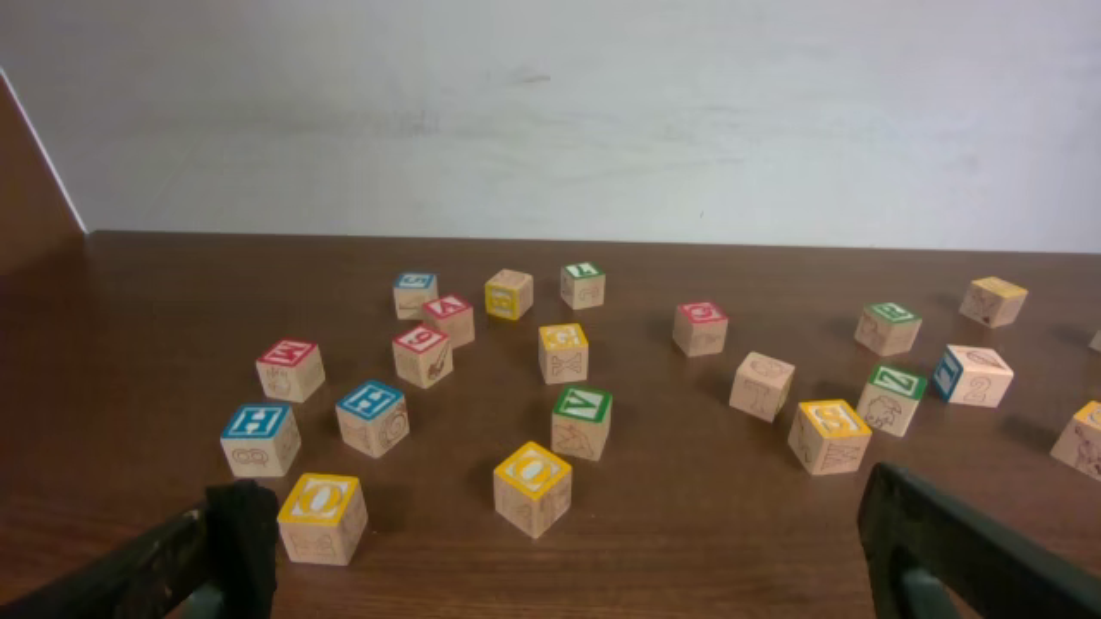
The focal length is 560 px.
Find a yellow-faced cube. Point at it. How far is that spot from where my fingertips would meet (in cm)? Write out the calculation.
Where the fingertips would meet: pixel (545, 508), depth: about 9.5 cm
Yellow-faced cube: pixel (831, 432), depth: about 32.1 cm
Ahead = object depth - fingertip depth = 32.1 - 9.5 = 22.6 cm
Right of the fingertips: about 16.3 cm
Down from the fingertips: about 3.7 cm
Total distance = sqrt(ahead^2 + right^2 + down^2) = sqrt(22.6^2 + 16.3^2 + 3.7^2) = 28.1 cm
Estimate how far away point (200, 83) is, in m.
0.570
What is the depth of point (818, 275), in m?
0.563
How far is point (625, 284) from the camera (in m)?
0.545
